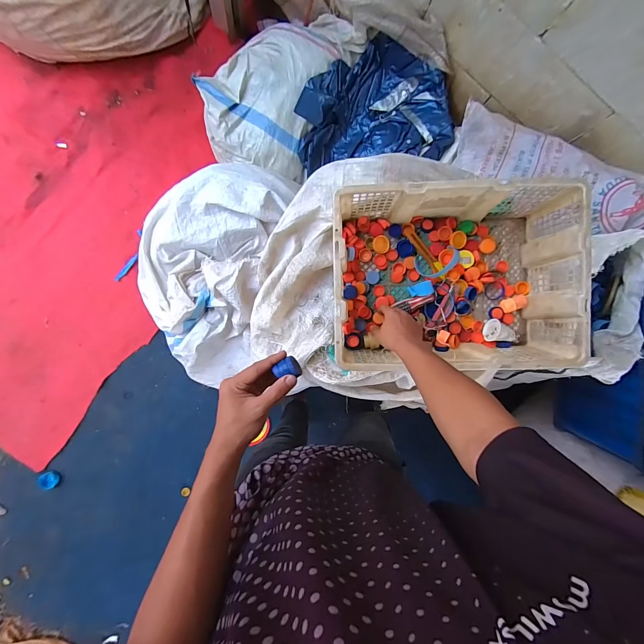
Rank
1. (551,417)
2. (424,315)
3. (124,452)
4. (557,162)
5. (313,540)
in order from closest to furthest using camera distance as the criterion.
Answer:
(313,540) → (424,315) → (557,162) → (551,417) → (124,452)

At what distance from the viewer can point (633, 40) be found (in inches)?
30.65

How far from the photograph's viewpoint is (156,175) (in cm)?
132.7

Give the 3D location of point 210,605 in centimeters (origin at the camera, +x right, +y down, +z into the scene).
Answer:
(-12.4, 31.5, 35.7)

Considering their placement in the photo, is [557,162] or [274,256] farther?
[557,162]

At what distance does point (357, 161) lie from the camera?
743mm

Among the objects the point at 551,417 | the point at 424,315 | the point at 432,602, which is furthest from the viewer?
the point at 551,417

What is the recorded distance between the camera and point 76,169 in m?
1.328

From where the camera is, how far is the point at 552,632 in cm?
18.5

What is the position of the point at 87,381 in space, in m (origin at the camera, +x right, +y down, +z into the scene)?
(-0.916, 0.231, 1.257)

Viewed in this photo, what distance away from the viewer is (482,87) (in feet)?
3.495

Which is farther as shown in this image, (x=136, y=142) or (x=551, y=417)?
(x=136, y=142)

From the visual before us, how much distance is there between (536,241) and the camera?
73.4 centimetres

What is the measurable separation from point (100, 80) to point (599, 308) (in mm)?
2035

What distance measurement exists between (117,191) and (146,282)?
0.584 m

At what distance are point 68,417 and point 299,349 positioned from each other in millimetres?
1079

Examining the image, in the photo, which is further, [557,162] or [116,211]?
[116,211]

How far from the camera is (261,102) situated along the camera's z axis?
42.96 inches

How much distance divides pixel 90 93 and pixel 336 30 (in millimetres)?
1031

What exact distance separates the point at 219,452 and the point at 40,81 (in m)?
1.796

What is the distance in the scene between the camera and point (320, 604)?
0.235 metres

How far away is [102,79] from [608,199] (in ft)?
6.236

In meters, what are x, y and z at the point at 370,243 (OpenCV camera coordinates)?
(0.117, -0.189, 0.774)
